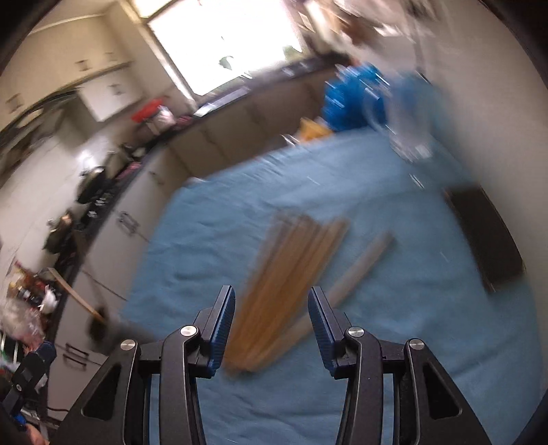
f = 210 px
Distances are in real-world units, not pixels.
Work out how far the spot at (283, 177) is from the spot at (409, 176). Reply in plain English.
Somewhere around 24.2 cm.
which is deeper the spot at (361, 257) or the spot at (283, 177)
Reply in plain English.
The spot at (283, 177) is the more distant one.
what is distance of the spot at (93, 226) to the camera
Reply in plain English.
Roughly 81.8 cm from the viewpoint.
Estimate the distance that separates the spot at (255, 257) and the spot at (93, 226). Reply in plain English.
roughly 104.4 cm
From where this photo was taken, how far away is the spot at (255, 257)? Reply in plain English.
About 30.9 cm.
Please identify which of the spot at (221, 394) and the spot at (410, 189) is nearest the camera. Reply in plain English.
That's the spot at (221, 394).
please estimate depth for the spot at (409, 176)
Reply in plain English.
Depth: 28.0 cm.
